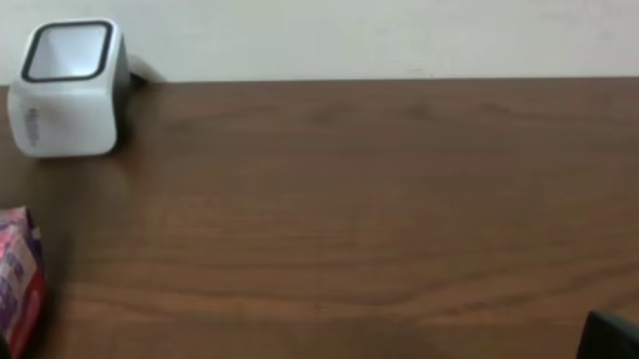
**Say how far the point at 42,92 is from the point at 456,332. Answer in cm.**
36 centimeters.

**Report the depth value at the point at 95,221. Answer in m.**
0.40 meters.

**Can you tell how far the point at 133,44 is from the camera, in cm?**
58 centimeters.

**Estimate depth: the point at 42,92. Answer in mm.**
438 millimeters.

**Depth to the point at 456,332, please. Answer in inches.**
12 inches.

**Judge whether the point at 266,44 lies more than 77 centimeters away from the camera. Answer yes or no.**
No.

